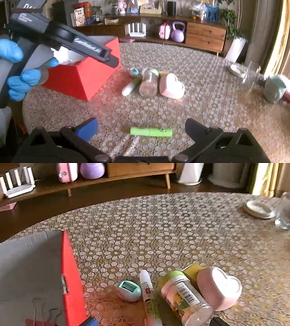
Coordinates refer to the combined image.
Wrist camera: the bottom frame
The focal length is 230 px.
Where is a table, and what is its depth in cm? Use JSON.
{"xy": [264, 277], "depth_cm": 37.2}
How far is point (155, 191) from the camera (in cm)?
171.1
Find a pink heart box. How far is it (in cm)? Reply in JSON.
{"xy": [219, 287], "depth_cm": 30.3}
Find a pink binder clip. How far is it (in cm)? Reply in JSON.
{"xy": [41, 324], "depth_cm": 27.3}
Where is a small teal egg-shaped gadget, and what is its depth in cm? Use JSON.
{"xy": [128, 290], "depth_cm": 33.6}
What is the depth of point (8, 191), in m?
1.41
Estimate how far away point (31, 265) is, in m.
0.31
